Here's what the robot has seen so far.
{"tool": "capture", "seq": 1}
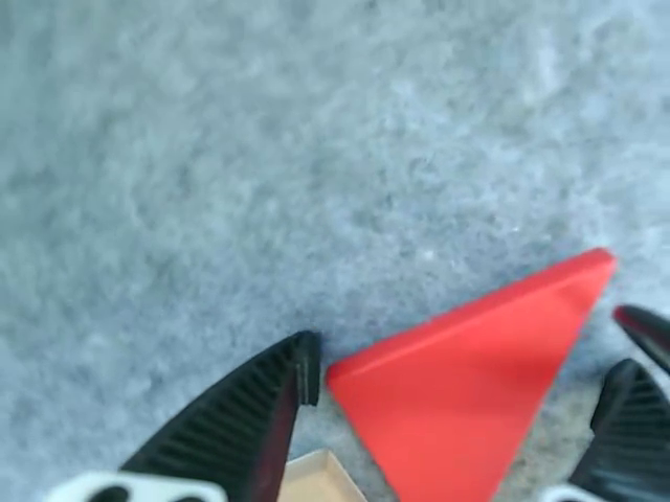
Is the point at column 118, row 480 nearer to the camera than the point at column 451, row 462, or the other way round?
the point at column 118, row 480
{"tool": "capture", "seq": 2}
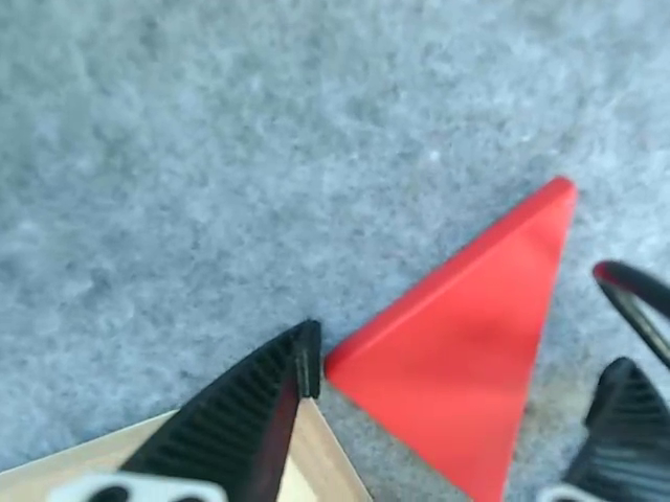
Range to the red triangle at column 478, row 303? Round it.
10 cm
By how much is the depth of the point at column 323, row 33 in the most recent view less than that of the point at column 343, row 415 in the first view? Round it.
4 cm
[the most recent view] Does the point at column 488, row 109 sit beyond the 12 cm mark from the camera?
no
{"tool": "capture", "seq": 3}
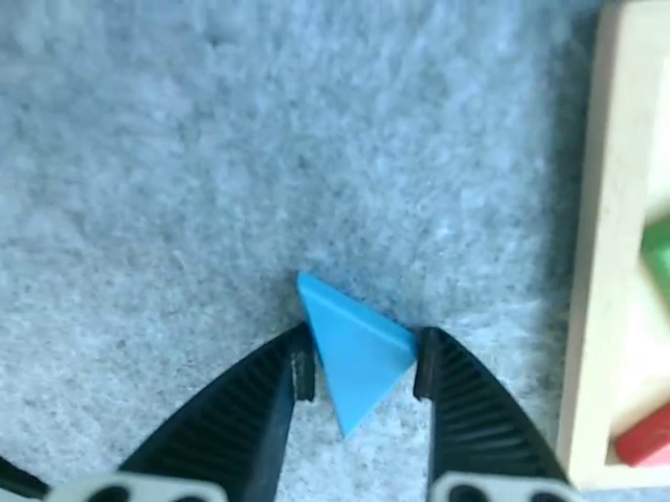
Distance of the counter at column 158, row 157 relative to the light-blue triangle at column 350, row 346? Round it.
6 cm
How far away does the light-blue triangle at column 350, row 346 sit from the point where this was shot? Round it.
11 cm
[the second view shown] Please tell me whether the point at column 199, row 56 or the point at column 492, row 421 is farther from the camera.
the point at column 492, row 421
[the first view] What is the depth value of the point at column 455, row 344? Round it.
11 cm
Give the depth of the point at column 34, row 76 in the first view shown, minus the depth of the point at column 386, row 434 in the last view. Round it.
-3 cm
